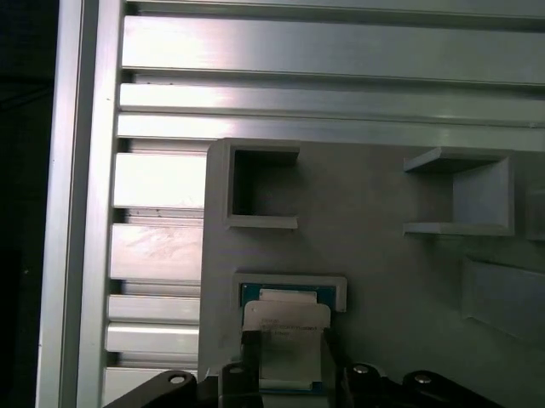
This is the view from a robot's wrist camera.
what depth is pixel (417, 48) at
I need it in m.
around 0.193 m
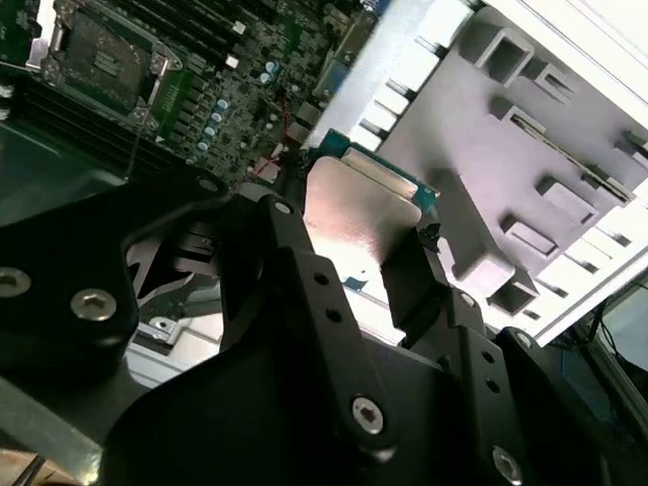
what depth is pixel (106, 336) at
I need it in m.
around 0.060 m
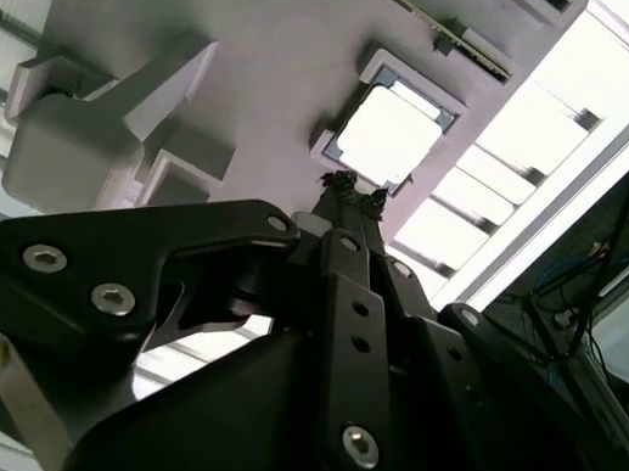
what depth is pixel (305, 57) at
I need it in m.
around 0.243 m
